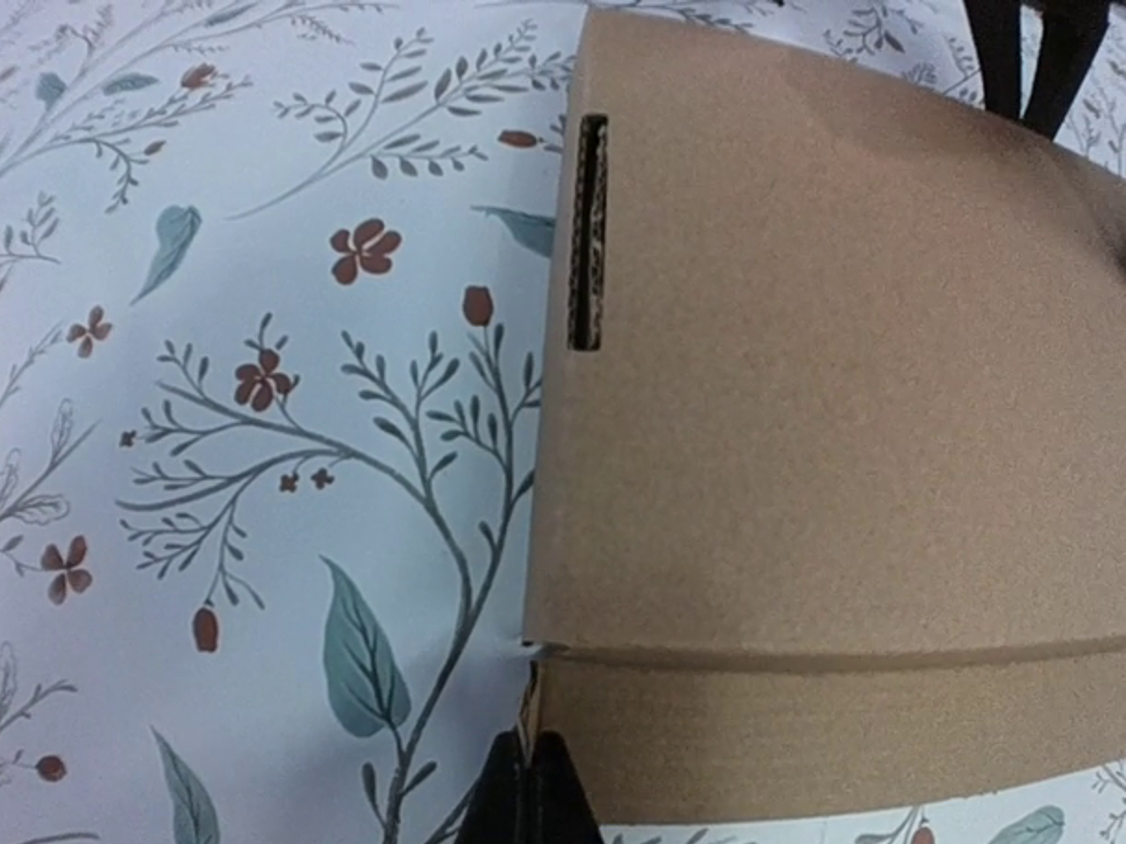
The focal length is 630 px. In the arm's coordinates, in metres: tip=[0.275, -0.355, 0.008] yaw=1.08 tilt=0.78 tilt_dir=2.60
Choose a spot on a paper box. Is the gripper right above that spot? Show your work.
Paper box: pixel (826, 583)
Spot straight below the gripper: (527, 756)
Error right in the picture ≈ 0.040 m
Error up in the picture ≈ 0.026 m
Picture right, in the arm's axes = (cos(yaw), sin(yaw)) = (cos(1.08), sin(1.08)) = (0.471, 0.882)
Picture up, in the arm's axes = (-sin(yaw), cos(yaw)) = (-0.882, 0.471)
Move = error right * picture right + error up * picture up = 0.040 * (0.471, 0.882) + 0.026 * (-0.882, 0.471) = (-0.004, 0.048) m
Goal = tip + move = (0.275, -0.355) + (-0.004, 0.048) = (0.271, -0.307) m
Length of the move = sqrt((-0.004)^2 + 0.048^2) = 0.048 m
Lined up (within 0.02 m)? 0.048 >= 0.02, so no
